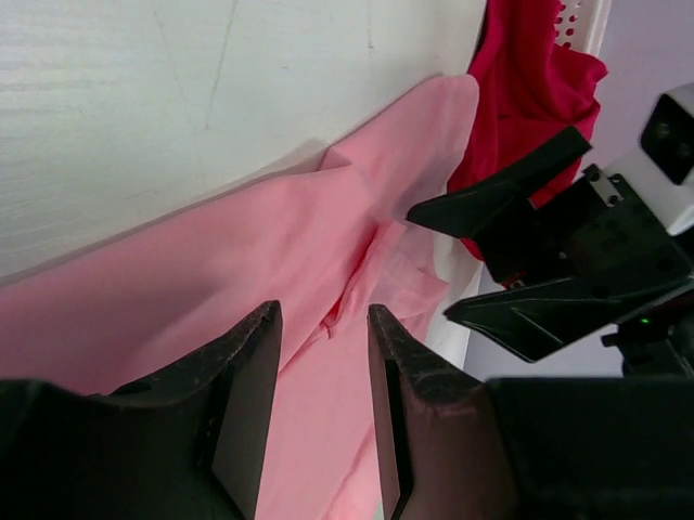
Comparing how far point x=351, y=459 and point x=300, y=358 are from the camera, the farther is point x=351, y=459.
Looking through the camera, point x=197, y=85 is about 13.7 centimeters away.
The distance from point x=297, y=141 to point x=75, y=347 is 11.9 centimeters.
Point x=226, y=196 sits 16.1 centimeters from the camera.
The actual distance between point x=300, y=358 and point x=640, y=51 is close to 62.7 centimeters.
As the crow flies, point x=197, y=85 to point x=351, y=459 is 32.7 centimeters.
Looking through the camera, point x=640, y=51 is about 56.1 centimeters away.
